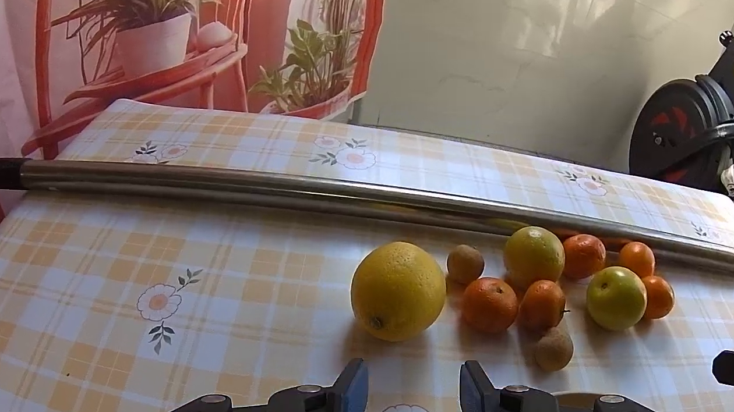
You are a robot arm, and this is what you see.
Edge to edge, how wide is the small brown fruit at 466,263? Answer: Around 2.6 centimeters.
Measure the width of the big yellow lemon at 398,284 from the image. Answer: Around 5.7 centimeters.
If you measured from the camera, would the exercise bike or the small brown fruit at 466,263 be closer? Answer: The small brown fruit.
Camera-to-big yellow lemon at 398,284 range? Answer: Around 23.7 centimeters.
